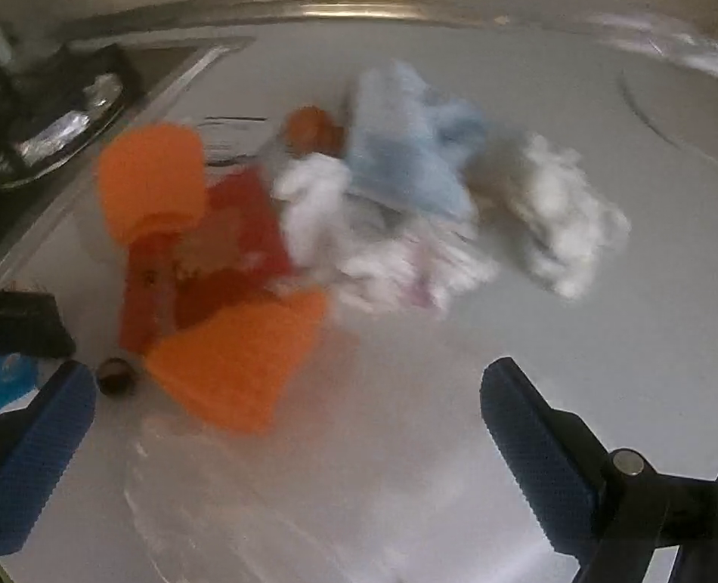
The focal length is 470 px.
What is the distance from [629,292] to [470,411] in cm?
11.1

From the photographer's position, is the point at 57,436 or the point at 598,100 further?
the point at 598,100

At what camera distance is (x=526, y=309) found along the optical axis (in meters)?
0.233

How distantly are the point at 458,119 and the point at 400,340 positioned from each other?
145 millimetres

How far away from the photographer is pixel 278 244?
0.787ft

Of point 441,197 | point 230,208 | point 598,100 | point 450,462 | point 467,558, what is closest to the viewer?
point 467,558

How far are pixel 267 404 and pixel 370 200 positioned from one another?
12.3cm

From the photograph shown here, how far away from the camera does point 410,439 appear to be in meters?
0.206

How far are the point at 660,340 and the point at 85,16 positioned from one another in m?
0.913

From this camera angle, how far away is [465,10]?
40.0cm

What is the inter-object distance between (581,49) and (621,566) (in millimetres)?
437

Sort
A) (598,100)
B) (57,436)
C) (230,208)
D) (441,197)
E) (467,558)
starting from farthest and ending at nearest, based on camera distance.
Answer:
(598,100) > (230,208) > (441,197) > (467,558) > (57,436)

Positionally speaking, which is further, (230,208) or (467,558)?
(230,208)

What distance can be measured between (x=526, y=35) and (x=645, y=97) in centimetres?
13.9

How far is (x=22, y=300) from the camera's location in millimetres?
171

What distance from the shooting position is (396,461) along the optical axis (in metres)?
0.202

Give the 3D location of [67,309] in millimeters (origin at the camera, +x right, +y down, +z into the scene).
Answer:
(-202, 18, 281)

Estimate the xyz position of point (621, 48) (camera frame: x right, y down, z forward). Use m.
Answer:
(0.263, -0.217, 0.351)

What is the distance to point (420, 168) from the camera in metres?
0.228

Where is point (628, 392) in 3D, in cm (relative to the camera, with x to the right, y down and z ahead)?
(13.3, 5.2, 19.8)

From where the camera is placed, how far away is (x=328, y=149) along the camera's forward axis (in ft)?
1.015

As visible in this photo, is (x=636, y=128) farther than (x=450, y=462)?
Yes

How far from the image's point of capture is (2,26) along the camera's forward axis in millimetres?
711
